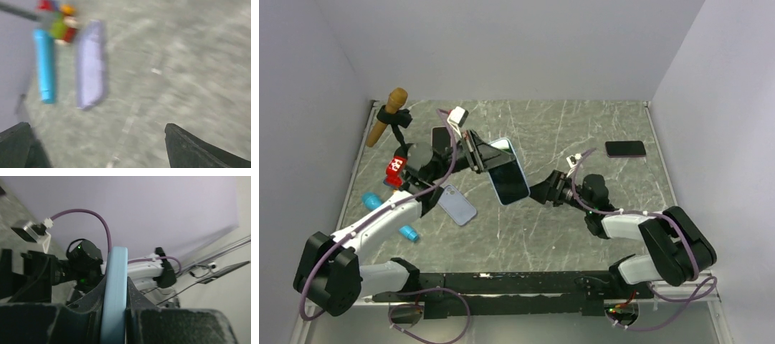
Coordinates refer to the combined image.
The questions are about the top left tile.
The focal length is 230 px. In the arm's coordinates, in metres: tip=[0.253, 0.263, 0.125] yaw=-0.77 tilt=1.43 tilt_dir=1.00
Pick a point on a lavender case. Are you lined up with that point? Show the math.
Lavender case: pixel (91, 65)
Where the gripper would land if lowered vertically: (199, 150)
Gap right in the picture ≈ -0.168 m
Gap up in the picture ≈ 0.178 m
Picture right, in the arm's axes = (cos(yaw), sin(yaw)) = (cos(-0.77), sin(-0.77)) = (0.718, -0.696)
Picture up, in the arm's axes = (-sin(yaw), cos(yaw)) = (0.696, 0.718)
Move = gap right * picture right + gap up * picture up = -0.168 * (0.718, -0.696) + 0.178 * (0.696, 0.718) = (0.003, 0.245) m
New position = tip + move = (0.253, 0.263) + (0.003, 0.245) = (0.256, 0.508) m
Length of the move = sqrt(0.003^2 + 0.245^2) = 0.245 m
Lined up (within 0.02 m)? 0.245 >= 0.02, so no
